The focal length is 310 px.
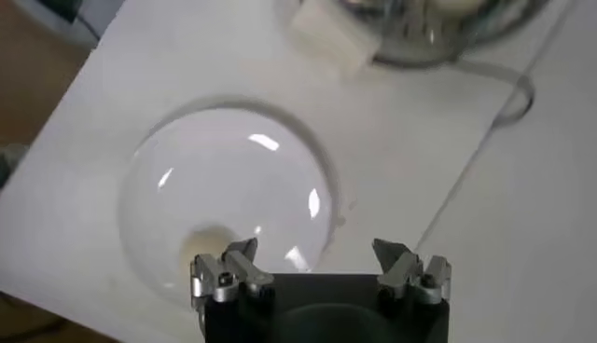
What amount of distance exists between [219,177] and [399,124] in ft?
1.00

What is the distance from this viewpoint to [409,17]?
0.35 m

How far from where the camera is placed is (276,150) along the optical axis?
471 millimetres

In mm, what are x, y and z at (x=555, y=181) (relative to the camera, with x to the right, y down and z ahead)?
(482, 12, 583)

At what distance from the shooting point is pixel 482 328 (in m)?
0.59

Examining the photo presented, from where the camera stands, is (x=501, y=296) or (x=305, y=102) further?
(x=501, y=296)

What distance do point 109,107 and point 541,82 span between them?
2.357 feet

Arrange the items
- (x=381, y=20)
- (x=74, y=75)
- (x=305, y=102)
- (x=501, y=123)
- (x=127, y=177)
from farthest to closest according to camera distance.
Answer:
1. (x=74, y=75)
2. (x=501, y=123)
3. (x=305, y=102)
4. (x=127, y=177)
5. (x=381, y=20)

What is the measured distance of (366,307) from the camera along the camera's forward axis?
0.14 metres

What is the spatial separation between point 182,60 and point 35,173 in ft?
0.84

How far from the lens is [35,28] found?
99.4cm

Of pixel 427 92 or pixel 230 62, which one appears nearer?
pixel 230 62

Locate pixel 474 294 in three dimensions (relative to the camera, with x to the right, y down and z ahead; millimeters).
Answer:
(323, 225, 576)

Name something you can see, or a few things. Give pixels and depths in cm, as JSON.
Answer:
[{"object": "plate", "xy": [233, 176], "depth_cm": 47.0}]

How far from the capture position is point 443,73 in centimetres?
52.2

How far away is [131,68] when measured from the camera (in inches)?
17.13

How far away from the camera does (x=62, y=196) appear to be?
0.43 metres

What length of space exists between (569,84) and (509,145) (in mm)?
161
